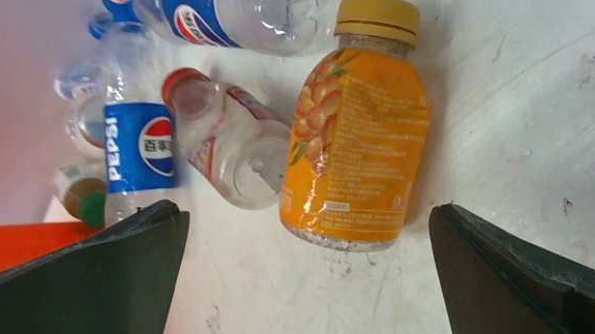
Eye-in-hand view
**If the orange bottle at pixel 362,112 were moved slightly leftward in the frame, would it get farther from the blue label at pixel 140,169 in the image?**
no

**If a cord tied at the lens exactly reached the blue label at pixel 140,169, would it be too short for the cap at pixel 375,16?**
no

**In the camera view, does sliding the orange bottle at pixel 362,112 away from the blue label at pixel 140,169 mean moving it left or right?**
right

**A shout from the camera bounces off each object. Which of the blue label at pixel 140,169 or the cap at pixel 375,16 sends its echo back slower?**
the blue label

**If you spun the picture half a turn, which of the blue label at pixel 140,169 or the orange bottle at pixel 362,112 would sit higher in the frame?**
the blue label

